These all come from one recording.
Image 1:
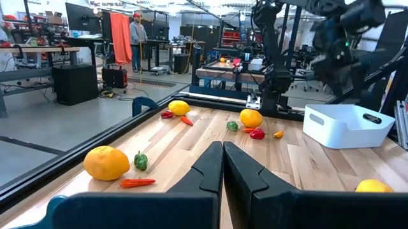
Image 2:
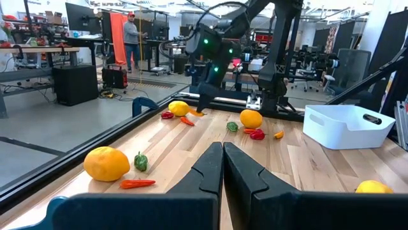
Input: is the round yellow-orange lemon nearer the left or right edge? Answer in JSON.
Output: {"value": "left"}
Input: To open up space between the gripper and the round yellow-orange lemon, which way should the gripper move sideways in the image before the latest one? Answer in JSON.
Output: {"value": "right"}
